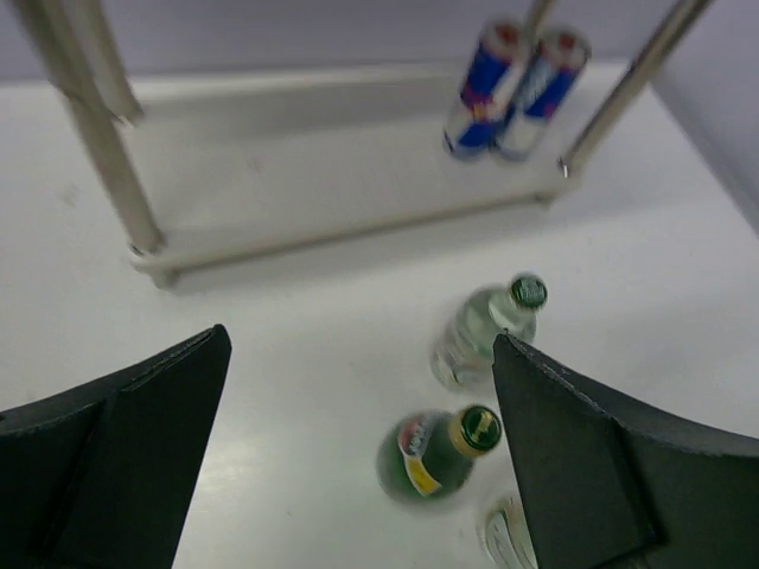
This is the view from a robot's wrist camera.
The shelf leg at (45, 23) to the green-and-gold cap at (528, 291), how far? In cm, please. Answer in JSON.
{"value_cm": 31.6}
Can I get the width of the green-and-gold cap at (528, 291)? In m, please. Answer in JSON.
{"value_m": 0.027}
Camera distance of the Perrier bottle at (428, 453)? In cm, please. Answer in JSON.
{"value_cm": 29.9}
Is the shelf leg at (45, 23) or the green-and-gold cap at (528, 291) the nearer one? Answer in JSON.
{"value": "shelf leg"}
